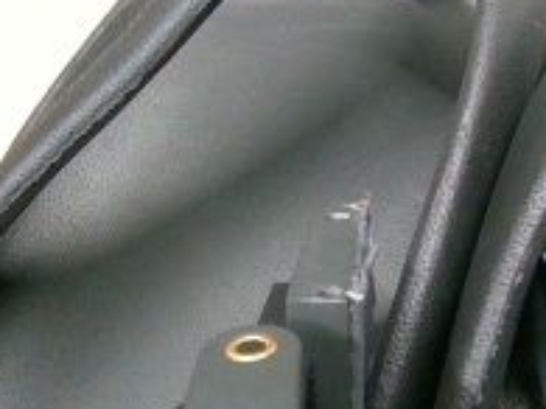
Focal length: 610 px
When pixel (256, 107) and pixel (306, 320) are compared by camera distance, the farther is pixel (256, 107).
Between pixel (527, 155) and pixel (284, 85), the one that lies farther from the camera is pixel (284, 85).
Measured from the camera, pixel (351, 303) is 72 mm away.
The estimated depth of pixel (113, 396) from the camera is 133 mm.
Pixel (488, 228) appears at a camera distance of 78 mm.
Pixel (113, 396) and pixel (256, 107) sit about 86 mm from each other.
